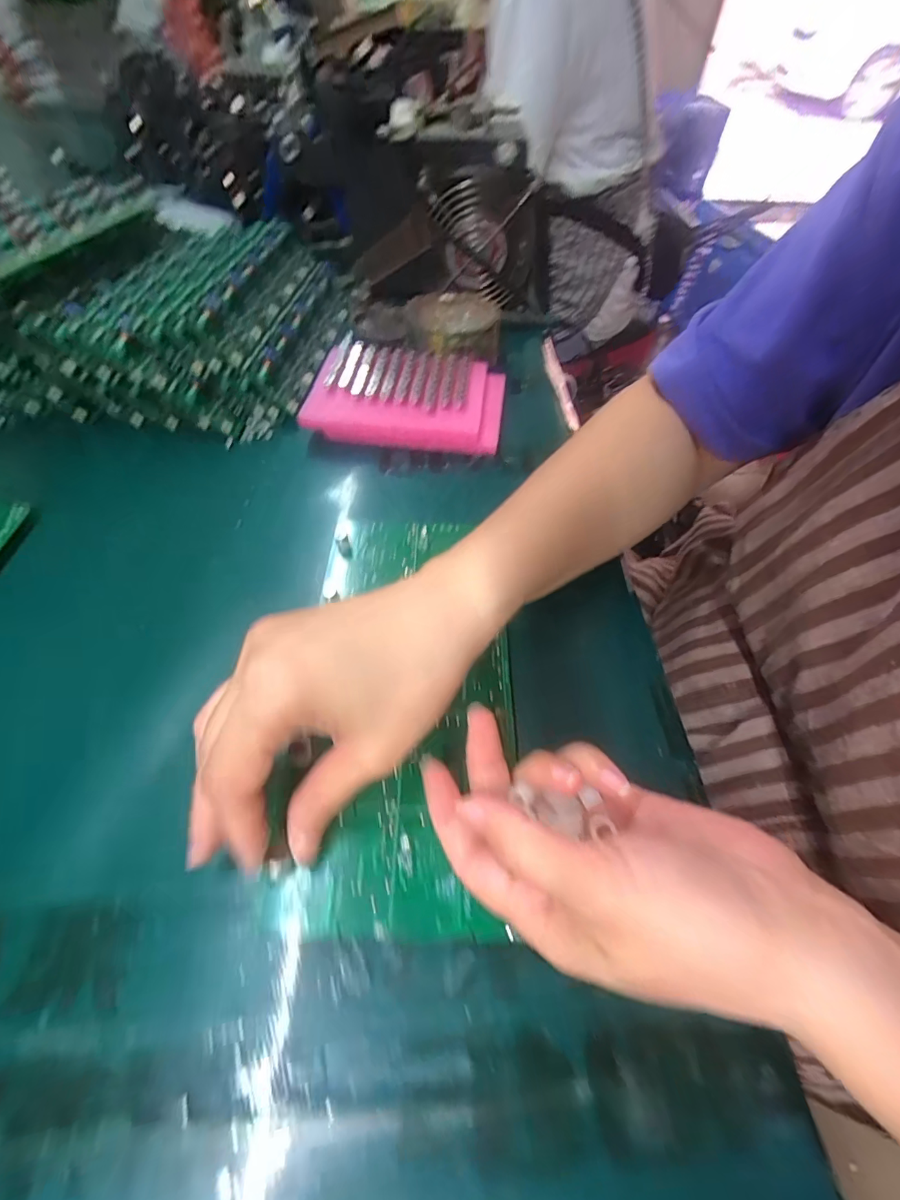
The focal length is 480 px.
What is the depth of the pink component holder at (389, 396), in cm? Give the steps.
Endpoints: (311, 385), (501, 416)
Real size: about 16.6 cm
Apparent size = sqrt((501 - 311)^2 + (416 - 385)^2) = 193 px
Distance from the camera = focal length * real size / apparent size = 480 * 16.6 / 193 = 41.3 cm
